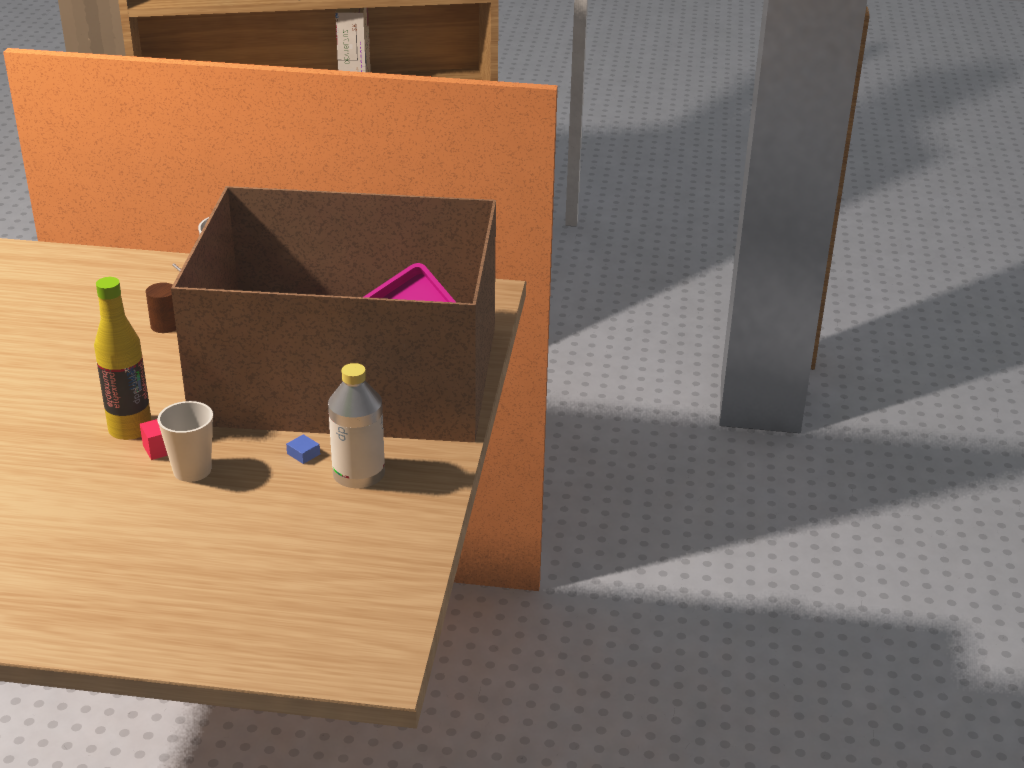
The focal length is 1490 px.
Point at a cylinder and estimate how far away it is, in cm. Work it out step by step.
Pixel: (160, 307)
Endpoints: (158, 283), (162, 332)
Size in pixels = sqrt((162 - 158)^2 + (332 - 283)^2) = 49 px
Physical size ≈ 7.4 cm
Depth = focal length * physical size / size in pixels = 1490 * 7.4 / 49 = 225.0 cm
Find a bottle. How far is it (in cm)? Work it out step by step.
Pixel: (120, 365)
Endpoints: (96, 361), (141, 354)
Size in pixels = sqrt((141 - 96)^2 + (361 - 354)^2) = 46 px
Physical size ≈ 5.9 cm
Depth = focal length * physical size / size in pixels = 1490 * 5.9 / 46 = 191.1 cm
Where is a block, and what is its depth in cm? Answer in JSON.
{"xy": [303, 449], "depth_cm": 199.2}
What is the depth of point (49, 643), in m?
1.705
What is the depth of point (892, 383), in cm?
385.6
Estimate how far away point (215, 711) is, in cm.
287.0
